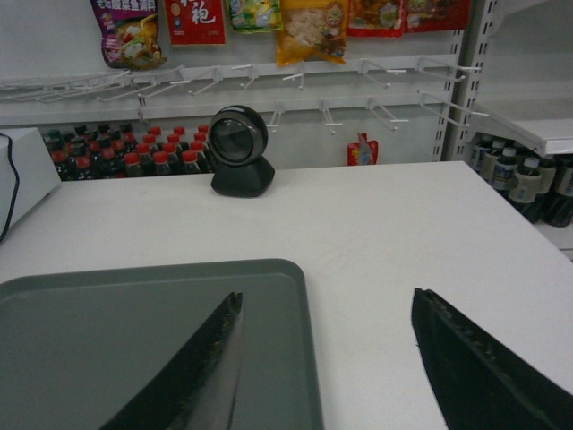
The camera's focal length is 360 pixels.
Query: How much distance separates the camera from the spot at (354, 221), in m? Round it. Leave out the unit.
Result: 0.52
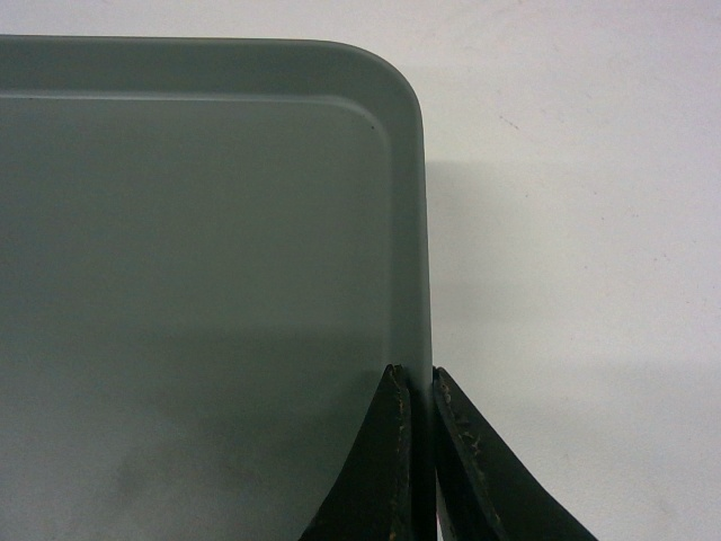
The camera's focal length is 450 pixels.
Query: How much distance separates the camera from the spot at (74, 147), in m? Round it. Leave out the unit.
Result: 0.15
